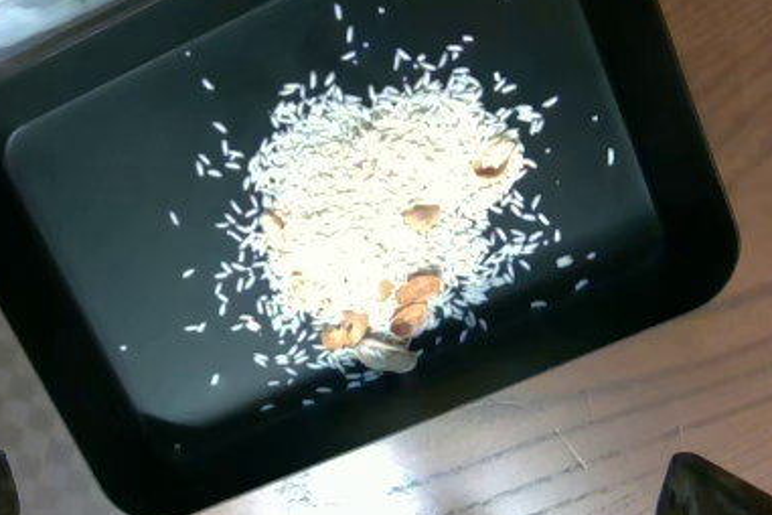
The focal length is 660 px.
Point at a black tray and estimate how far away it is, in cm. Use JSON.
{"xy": [65, 149], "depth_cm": 28.3}
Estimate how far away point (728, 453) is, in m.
0.303
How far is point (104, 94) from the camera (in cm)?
27.7
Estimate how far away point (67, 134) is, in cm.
28.1
